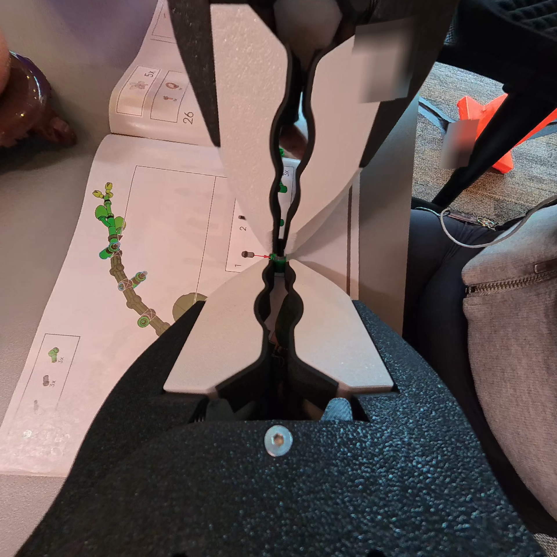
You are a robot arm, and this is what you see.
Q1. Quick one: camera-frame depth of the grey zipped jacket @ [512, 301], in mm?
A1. 167mm

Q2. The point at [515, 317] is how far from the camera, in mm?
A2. 164mm

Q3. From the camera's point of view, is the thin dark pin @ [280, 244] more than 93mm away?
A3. yes

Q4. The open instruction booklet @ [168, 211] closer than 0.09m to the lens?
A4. no

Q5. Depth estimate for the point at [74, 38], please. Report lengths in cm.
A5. 18.4cm

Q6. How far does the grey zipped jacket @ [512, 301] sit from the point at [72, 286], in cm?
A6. 28.8cm

